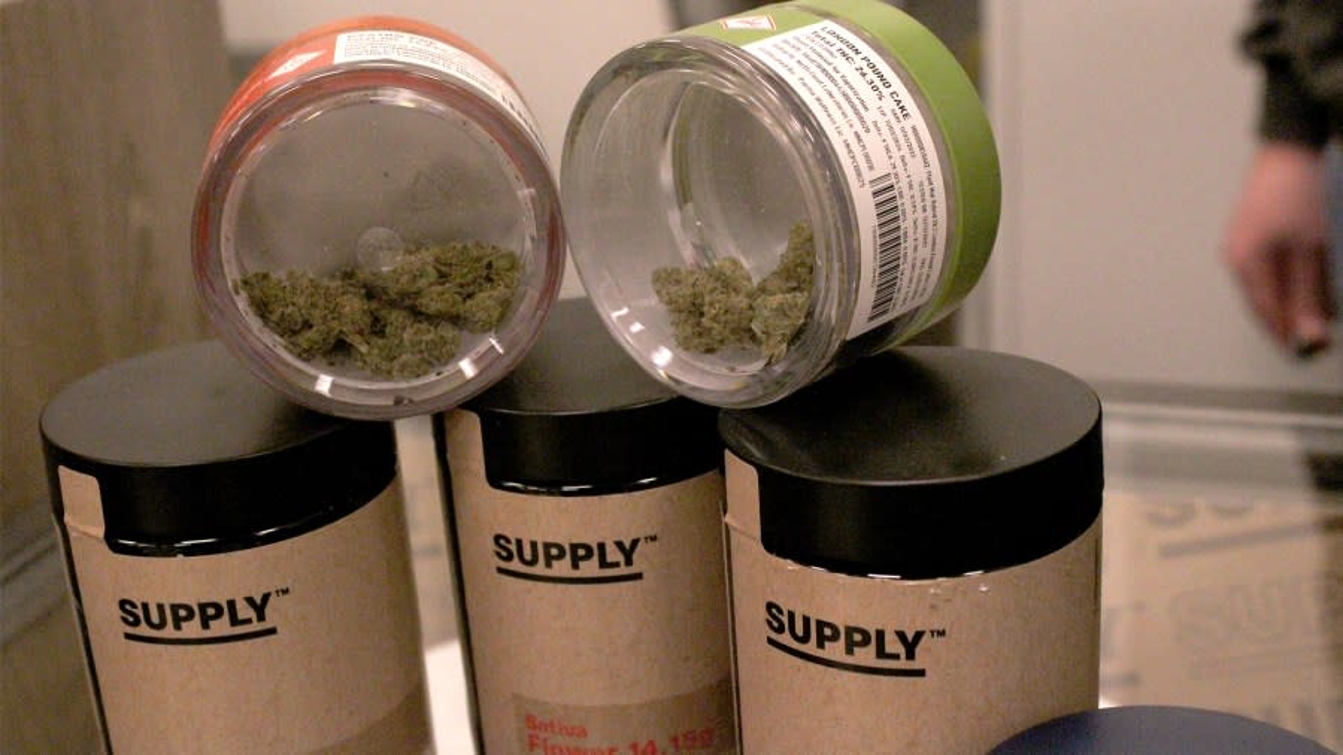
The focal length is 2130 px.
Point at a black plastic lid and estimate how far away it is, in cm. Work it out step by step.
Pixel: (925, 463)
Endpoints: (731, 451), (1099, 454)
Apparent size = √((1099 − 731)² + (454 − 451)²) = 368 px
True size ≈ 6.5 cm
Distance from the camera = focal length × true size / apparent size = 2130 × 6.5 / 368 = 37.6 cm
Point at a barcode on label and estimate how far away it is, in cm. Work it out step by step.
Pixel: (887, 245)
Endpoints: (884, 317), (888, 173)
Apparent size = √((888 − 884)² + (317 − 173)²) = 144 px
True size ≈ 2.5 cm
Distance from the camera = focal length × true size / apparent size = 2130 × 2.5 / 144 = 37.0 cm
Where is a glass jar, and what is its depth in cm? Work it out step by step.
Pixel: (378, 220)
Endpoints: (366, 20), (390, 417)
Apparent size = √((390 − 366)² + (417 − 20)²) = 398 px
True size ≈ 7.6 cm
Distance from the camera = focal length × true size / apparent size = 2130 × 7.6 / 398 = 40.7 cm
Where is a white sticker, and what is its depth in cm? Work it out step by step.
Pixel: (872, 161)
Endpoints: (821, 21), (922, 302)
Apparent size = √((922 − 821)² + (302 − 21)²) = 299 px
True size ≈ 5.3 cm
Distance from the camera = focal length × true size / apparent size = 2130 × 5.3 / 299 = 37.8 cm
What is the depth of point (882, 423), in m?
0.392
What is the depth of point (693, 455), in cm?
41.9
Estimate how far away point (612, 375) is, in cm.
42.9
